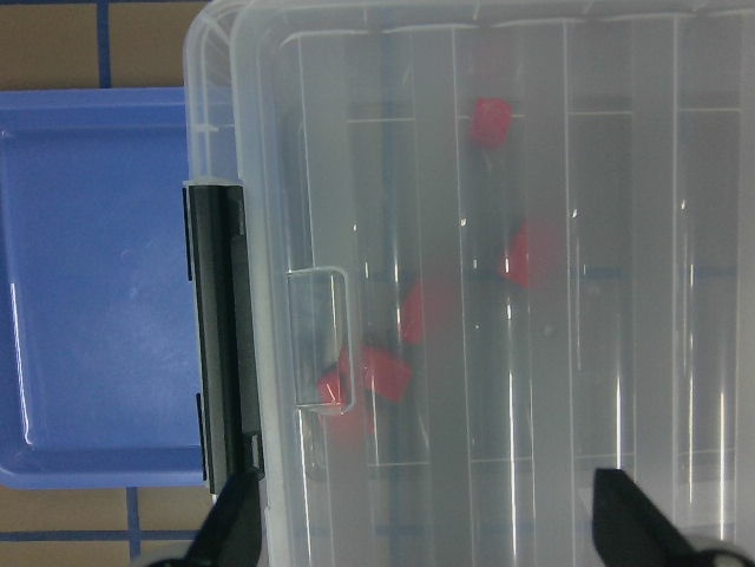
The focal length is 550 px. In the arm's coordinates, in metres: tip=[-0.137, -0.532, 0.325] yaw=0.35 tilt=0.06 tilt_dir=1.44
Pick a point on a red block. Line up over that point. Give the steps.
Red block: pixel (491, 121)
Where the gripper would land: (388, 326)
Offset right in the image ≈ 0.056 m
Offset up in the image ≈ 0.139 m
Image right, in the arm's axes = (cos(yaw), sin(yaw)) = (cos(0.35), sin(0.35)) = (0.939, 0.343)
Image up, in the arm's axes = (-sin(yaw), cos(yaw)) = (-0.343, 0.939)
Move = offset right × image right + offset up × image up = 0.056 × (0.939, 0.343) + 0.139 × (-0.343, 0.939) = (0.005, 0.150) m
Target = tip + move = (-0.137, -0.532) + (0.005, 0.150) = (-0.132, -0.382) m
Length of the move = √(0.005² + 0.150²) = 0.150 m
Lined up before moving (within 0.02 m)? 0.150 ≥ 0.02, so no
